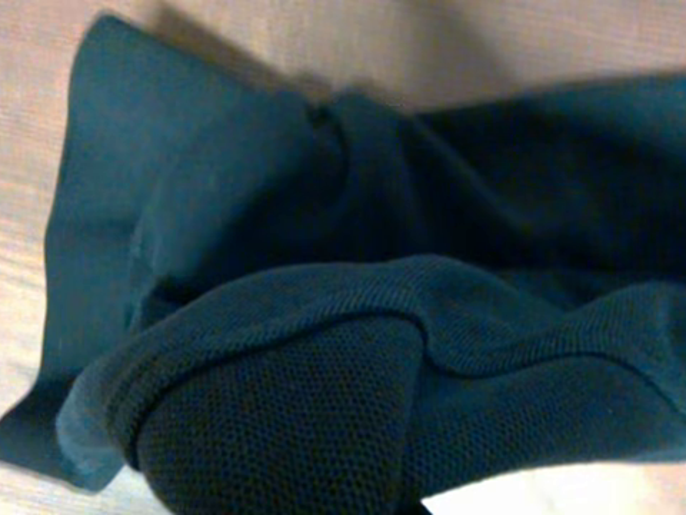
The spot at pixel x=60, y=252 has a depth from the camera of 21.0 centimeters.
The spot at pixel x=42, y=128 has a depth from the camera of 20.8 centimeters.
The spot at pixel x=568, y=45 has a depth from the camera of 20.8 centimeters.
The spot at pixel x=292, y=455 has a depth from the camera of 6.6 centimeters.
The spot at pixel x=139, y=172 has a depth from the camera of 20.2 centimeters.
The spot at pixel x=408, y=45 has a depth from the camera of 20.7 centimeters.
